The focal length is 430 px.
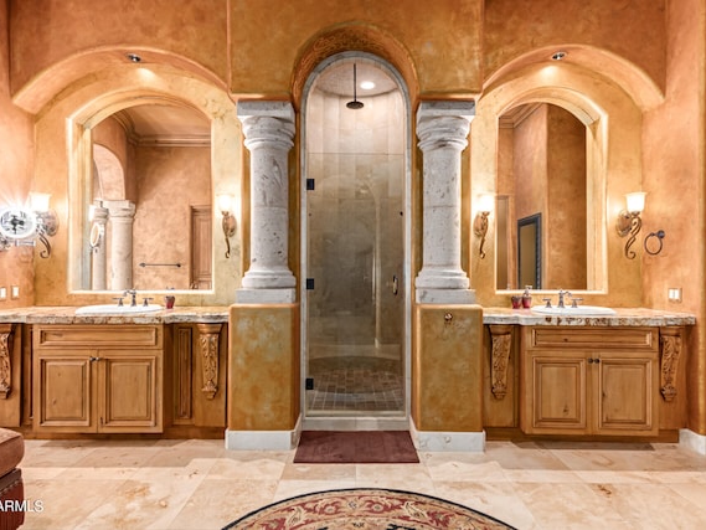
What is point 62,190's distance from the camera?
3940 millimetres

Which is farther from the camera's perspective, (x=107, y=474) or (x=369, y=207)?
(x=369, y=207)

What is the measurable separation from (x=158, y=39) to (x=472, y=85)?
99.7 inches

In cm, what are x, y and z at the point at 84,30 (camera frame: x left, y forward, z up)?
(220, 353, 192)

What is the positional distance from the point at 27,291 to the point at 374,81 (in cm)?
371

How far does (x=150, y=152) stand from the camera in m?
3.87

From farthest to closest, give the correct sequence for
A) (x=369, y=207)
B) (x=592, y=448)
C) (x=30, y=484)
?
(x=369, y=207)
(x=592, y=448)
(x=30, y=484)

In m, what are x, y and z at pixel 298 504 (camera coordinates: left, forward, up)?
(0.31, 2.45, -1.36)

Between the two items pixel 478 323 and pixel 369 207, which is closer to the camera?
pixel 478 323

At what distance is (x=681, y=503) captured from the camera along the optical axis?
8.20ft

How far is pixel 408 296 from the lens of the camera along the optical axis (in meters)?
3.59

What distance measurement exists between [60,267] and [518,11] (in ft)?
14.9

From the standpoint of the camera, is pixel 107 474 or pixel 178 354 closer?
pixel 107 474

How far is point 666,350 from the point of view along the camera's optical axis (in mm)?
3256

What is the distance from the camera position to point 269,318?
3.21 m

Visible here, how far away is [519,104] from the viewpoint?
394 centimetres

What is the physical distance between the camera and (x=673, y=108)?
11.4 ft

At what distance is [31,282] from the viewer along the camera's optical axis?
388cm

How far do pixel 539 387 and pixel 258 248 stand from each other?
93.7 inches

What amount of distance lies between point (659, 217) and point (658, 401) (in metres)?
1.49

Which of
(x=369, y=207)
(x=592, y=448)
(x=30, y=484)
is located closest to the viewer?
(x=30, y=484)

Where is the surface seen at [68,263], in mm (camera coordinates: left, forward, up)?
(2589, 3930, 11)

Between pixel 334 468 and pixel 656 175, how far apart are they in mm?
3513
